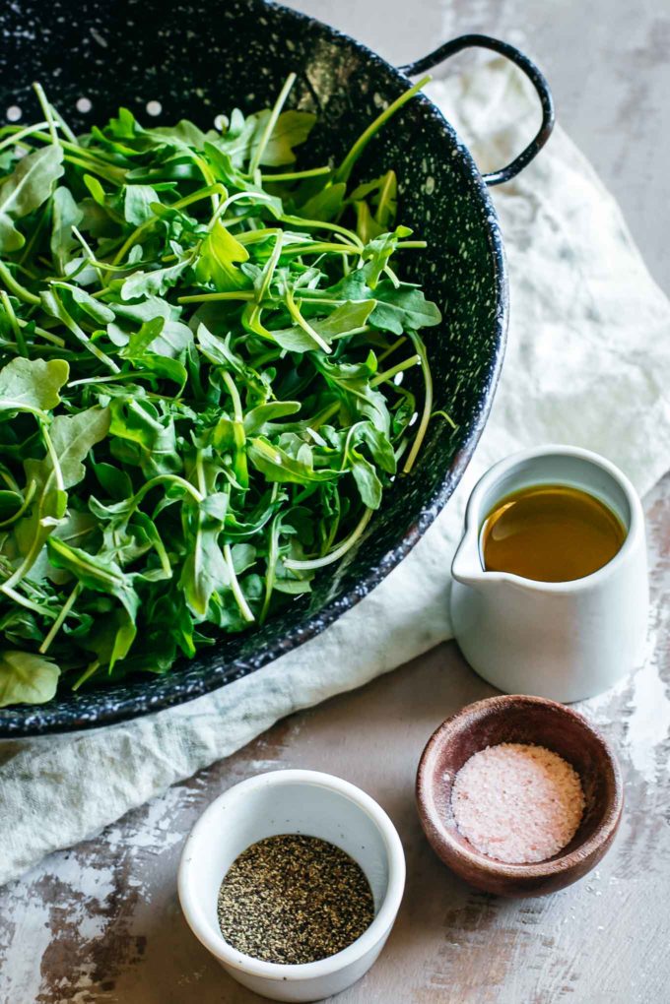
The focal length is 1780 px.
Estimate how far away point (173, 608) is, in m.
0.56
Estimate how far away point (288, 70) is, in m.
0.69
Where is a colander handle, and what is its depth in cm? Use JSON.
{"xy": [523, 67], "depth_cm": 65.7}
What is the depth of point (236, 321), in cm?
61.8
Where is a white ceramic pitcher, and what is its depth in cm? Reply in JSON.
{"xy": [554, 612], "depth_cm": 60.6}
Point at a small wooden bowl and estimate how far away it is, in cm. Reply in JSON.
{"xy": [535, 733], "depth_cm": 62.7}
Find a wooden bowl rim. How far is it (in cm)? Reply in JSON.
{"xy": [480, 858], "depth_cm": 58.9}
